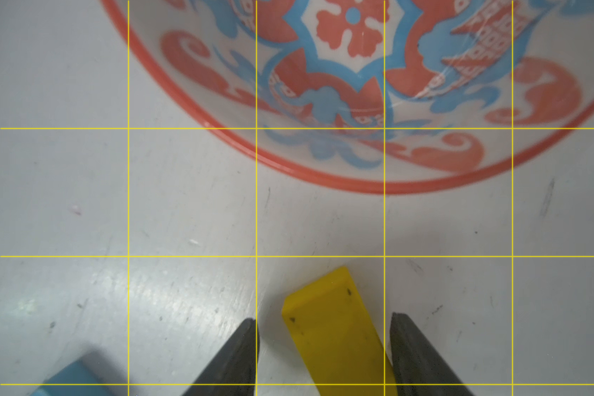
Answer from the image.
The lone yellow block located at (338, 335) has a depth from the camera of 8.8 cm.
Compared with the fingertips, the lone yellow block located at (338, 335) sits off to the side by 0.7 cm to the right.
